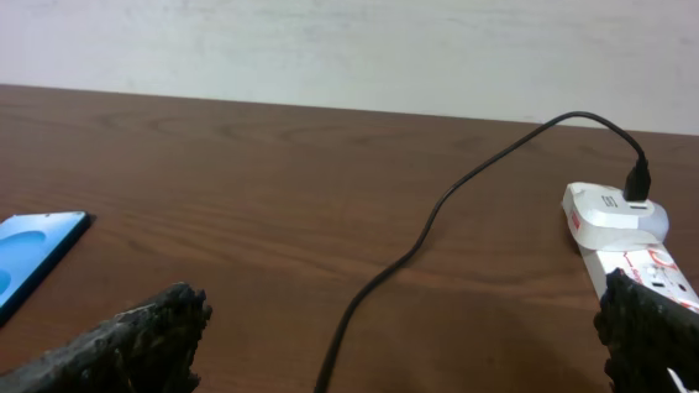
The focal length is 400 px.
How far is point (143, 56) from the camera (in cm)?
65.1
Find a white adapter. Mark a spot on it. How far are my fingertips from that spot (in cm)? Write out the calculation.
Where the fingertips would meet: pixel (390, 319), depth ≈ 9.5 cm
White adapter: pixel (619, 229), depth ≈ 31.5 cm
Forward = object depth - fingertip depth = 31.5 - 9.5 = 22.0 cm
Right of the fingertips ≈ 18.0 cm
Down from the fingertips ≈ 1.0 cm
Distance = √(forward² + right² + down²) = √(22.0² + 18.0² + 1.0²) = 28.4 cm
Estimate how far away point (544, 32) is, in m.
0.546
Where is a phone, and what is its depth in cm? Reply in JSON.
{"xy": [40, 236], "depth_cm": 36.0}
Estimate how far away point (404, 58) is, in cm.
59.1
